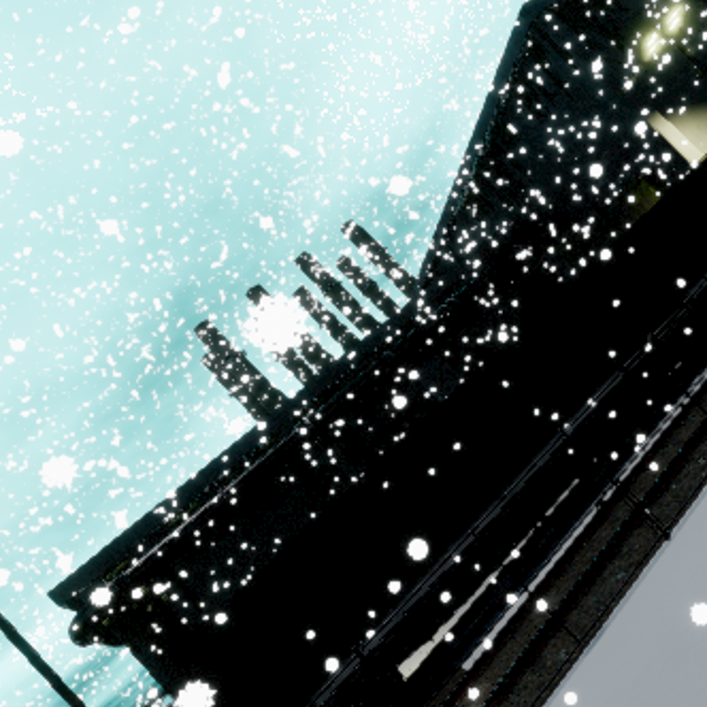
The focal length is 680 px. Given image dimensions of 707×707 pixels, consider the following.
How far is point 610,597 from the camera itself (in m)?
9.05

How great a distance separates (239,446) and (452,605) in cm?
1950

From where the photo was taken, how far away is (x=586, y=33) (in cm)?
3225

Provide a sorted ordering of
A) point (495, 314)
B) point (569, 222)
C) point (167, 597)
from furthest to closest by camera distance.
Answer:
point (569, 222) → point (167, 597) → point (495, 314)

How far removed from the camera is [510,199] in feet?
134

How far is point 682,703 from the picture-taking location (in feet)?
19.1

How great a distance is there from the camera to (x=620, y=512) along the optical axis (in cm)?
1204

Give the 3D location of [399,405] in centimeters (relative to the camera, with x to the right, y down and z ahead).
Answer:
(53, 56, 725)

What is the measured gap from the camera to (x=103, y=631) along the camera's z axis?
30198mm

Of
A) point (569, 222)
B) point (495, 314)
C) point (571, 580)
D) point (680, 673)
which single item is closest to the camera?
point (680, 673)

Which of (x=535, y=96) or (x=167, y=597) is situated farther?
(x=535, y=96)

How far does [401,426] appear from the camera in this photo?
32.3 metres

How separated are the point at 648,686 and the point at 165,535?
27242 millimetres

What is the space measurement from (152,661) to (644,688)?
2612 cm

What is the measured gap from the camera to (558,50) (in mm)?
31489

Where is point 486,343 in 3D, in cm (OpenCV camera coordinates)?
(549, -37, 2694)

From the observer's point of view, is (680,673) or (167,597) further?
(167,597)

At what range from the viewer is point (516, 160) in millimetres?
39030

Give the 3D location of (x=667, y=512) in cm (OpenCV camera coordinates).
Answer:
(490, 248, 981)

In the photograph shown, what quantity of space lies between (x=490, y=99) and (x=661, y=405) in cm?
2495

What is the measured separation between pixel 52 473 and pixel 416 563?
11.1 m

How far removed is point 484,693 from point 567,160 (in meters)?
31.6
